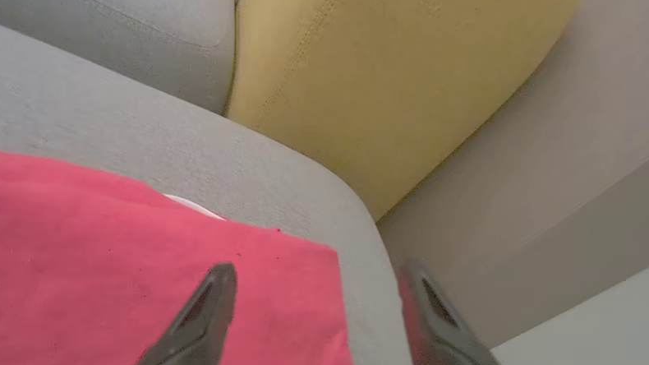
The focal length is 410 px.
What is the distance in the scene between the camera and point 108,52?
0.492m

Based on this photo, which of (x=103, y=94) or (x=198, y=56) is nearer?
(x=103, y=94)

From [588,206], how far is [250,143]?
38.4 cm

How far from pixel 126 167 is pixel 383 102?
34.9 cm

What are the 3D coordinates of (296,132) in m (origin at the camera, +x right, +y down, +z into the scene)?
(-0.037, -0.065, 0.554)

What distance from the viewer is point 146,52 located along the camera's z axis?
1.678 ft

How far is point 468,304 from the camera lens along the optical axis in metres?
0.595

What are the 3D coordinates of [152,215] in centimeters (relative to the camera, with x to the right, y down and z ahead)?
(-7.0, 1.3, 16.1)

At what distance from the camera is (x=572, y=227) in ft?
1.606

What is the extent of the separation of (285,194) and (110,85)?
171mm

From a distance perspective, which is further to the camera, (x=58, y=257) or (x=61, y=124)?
(x=61, y=124)

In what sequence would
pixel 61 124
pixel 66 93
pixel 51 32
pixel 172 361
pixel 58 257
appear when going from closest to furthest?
1. pixel 172 361
2. pixel 58 257
3. pixel 61 124
4. pixel 66 93
5. pixel 51 32

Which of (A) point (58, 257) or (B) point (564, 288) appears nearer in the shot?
(A) point (58, 257)

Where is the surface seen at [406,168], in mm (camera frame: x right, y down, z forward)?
(123, -19, 624)

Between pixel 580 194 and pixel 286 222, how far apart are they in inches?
13.73

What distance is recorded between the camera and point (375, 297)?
1.136ft

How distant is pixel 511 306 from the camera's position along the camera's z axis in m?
0.621

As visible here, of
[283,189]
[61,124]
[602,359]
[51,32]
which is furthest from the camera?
[602,359]

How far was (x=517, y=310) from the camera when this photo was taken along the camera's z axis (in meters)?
0.638

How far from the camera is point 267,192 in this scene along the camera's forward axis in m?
0.353

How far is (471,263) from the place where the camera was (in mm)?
559

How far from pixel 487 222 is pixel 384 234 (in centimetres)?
19.9

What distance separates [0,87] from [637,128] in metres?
0.569
